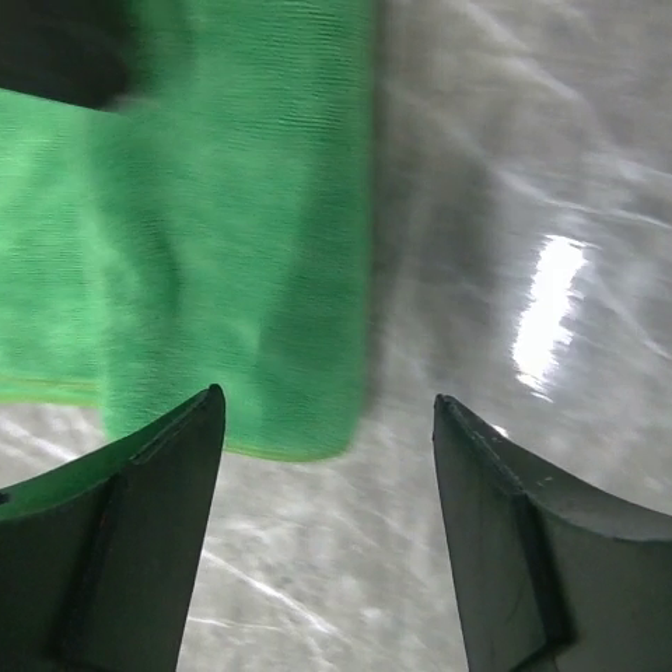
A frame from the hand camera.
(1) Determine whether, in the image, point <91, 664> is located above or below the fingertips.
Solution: below
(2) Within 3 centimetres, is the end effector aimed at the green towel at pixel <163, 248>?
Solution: no
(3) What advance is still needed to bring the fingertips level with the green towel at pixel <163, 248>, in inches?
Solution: 2.7 inches
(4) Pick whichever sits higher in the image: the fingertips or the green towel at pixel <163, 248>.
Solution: the green towel at pixel <163, 248>
